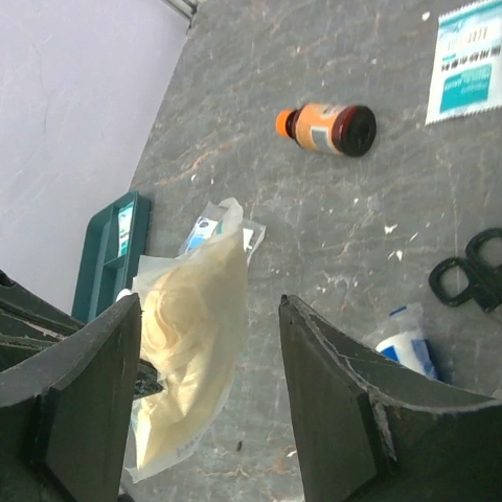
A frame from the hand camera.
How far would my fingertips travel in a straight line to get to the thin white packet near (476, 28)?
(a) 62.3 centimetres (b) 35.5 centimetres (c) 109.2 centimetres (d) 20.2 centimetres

b

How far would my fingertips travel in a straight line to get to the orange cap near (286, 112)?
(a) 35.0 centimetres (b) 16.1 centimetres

a

